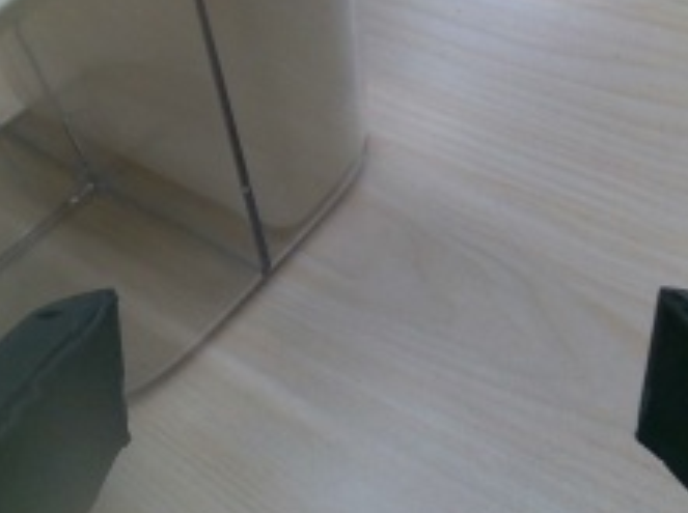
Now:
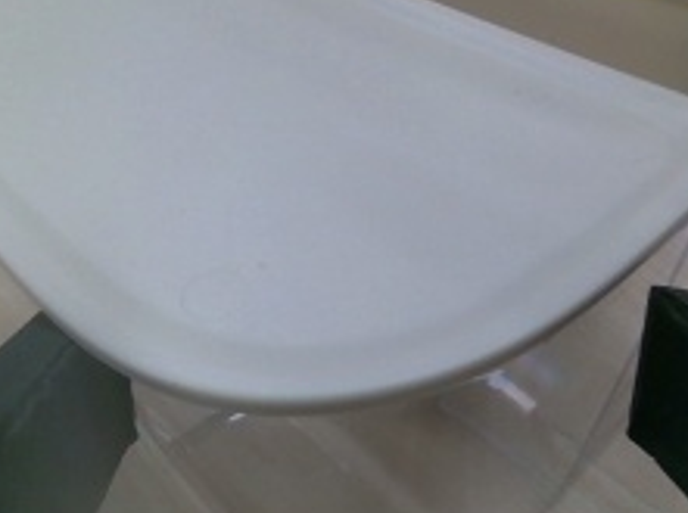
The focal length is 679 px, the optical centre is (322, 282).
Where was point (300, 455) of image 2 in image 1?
[52, 296]
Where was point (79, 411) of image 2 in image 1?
on the gripper
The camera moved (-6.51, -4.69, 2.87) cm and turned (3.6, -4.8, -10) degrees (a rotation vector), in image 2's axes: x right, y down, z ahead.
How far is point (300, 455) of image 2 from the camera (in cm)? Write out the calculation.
Match in image 1: (52, 296)
Lens distortion: small
Corrected for the turn = (52, 296) rotated by (-3.6, 4.8, 10) degrees = (113, 297)
Disparity in x = 113 - 300 = -187 px
Pixels from centre = 113 - 322 = -209 px
Depth = (focal length × move right - pixels from centre × move ahead) / disparity = (679 × (-6.51) - (-209) × 2.87) / (-187) = (-4420.29 - (-599.83)) / (-187) = -3820.46 / (-187) = 20.4 cm
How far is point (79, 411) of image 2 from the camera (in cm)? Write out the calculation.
Match in image 1: it moves with the camera, so can't triangulate
Depth ≈ 7.9 cm
